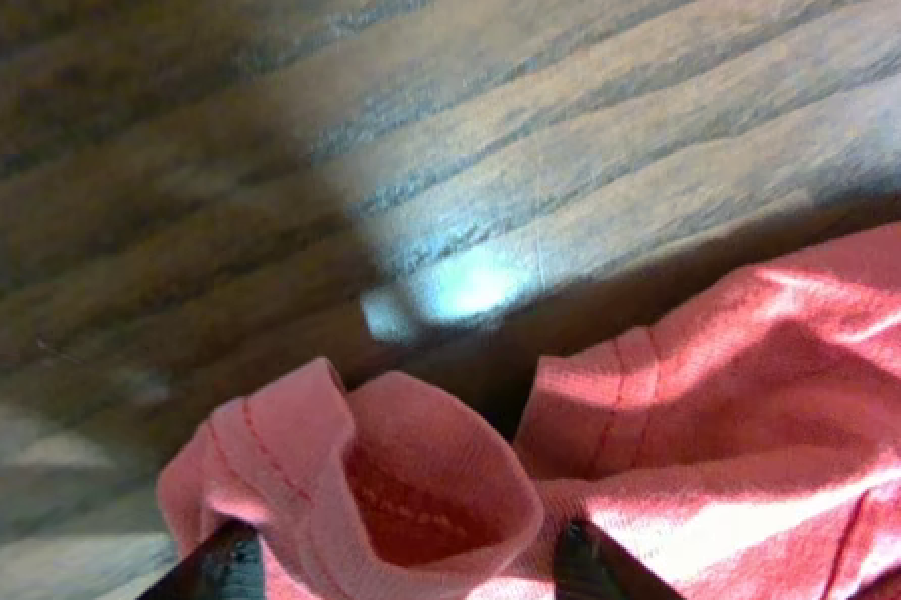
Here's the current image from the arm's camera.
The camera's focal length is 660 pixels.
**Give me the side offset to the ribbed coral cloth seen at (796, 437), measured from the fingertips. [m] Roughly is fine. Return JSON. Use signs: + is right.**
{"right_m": 0.07}

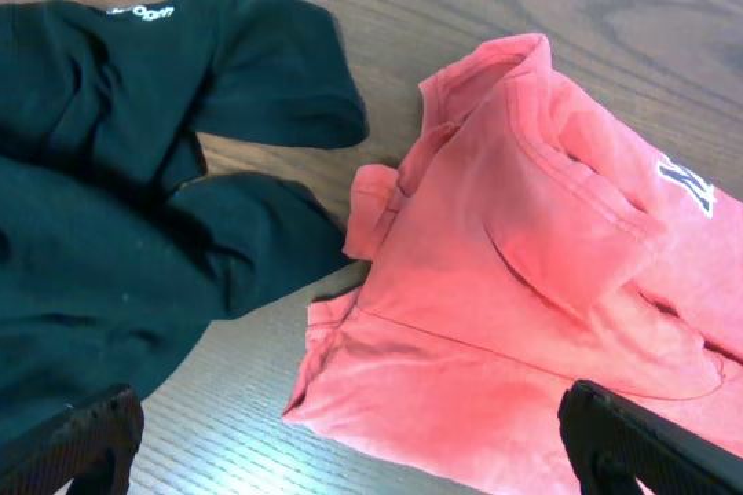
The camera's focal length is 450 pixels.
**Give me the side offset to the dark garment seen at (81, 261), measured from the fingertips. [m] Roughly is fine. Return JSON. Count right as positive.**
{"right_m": -0.16}

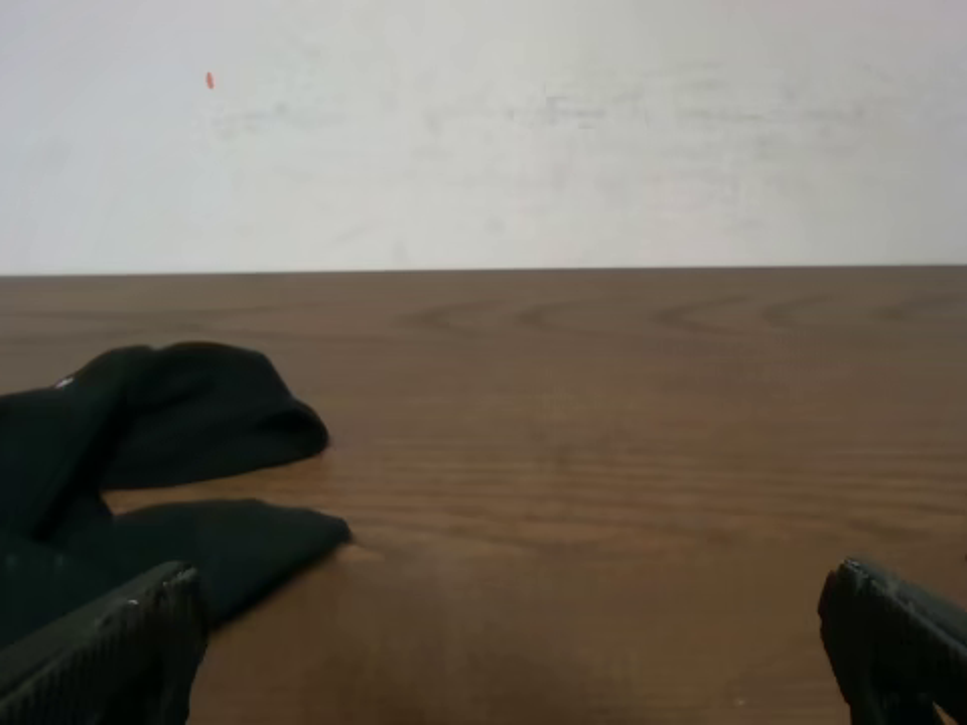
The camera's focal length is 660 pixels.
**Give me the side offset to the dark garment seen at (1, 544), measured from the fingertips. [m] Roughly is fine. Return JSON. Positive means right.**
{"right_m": -0.20}

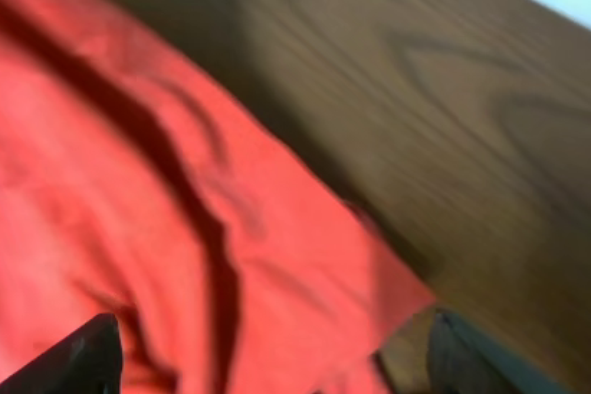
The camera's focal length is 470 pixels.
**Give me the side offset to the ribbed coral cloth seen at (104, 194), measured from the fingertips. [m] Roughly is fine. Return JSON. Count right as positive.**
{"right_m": -0.09}

